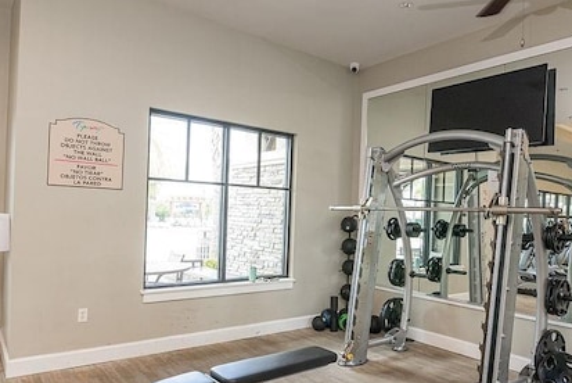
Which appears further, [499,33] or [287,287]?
[287,287]

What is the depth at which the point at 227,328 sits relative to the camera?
4.91 meters

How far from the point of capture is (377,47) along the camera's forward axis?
5367 mm

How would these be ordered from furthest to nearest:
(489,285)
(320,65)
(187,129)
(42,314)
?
1. (320,65)
2. (187,129)
3. (42,314)
4. (489,285)

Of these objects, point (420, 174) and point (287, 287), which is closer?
point (420, 174)

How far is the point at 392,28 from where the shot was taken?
484 cm

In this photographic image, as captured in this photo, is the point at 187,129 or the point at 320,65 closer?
the point at 187,129

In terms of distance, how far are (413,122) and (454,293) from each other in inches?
80.0

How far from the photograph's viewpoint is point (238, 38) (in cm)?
516

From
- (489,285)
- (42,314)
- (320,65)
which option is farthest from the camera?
(320,65)

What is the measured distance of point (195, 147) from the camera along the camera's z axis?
16.3ft

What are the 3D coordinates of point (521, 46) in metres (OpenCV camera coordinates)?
(2.26, -1.38, 4.27)

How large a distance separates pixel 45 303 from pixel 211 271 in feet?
5.37

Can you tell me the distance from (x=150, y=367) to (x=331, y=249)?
106 inches

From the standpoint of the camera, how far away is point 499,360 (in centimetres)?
296

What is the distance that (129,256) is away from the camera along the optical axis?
4.36 metres

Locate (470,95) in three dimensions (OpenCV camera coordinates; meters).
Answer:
(1.92, -1.00, 4.65)

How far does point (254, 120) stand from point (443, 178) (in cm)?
232

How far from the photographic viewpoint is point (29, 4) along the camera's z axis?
398 centimetres

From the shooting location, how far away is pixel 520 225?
10.1 feet

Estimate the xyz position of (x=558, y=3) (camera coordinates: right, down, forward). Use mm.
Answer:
(2427, -1658, 3975)

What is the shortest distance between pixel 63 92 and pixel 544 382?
15.1 feet

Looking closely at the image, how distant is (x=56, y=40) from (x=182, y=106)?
1.19m
